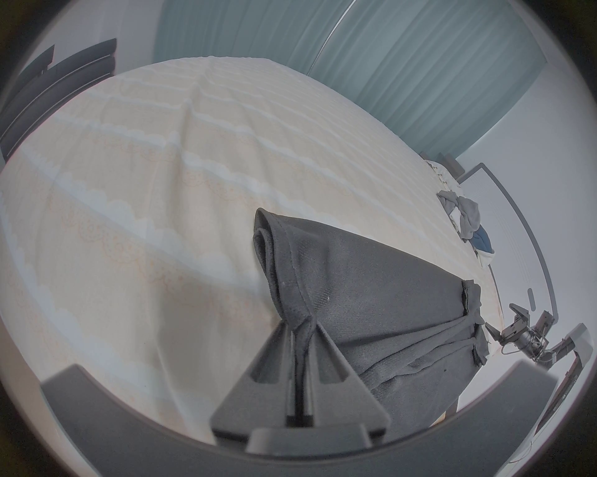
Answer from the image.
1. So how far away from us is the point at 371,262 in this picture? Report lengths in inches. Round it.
Somewhere near 5 inches.
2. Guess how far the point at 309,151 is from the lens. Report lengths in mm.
Its depth is about 200 millimeters.
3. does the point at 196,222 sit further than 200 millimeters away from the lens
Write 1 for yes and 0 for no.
0
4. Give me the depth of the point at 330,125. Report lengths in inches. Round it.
About 12 inches.
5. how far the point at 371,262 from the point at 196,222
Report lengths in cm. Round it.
It comes to 14 centimeters.
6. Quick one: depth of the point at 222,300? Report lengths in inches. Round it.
Approximately 3 inches.
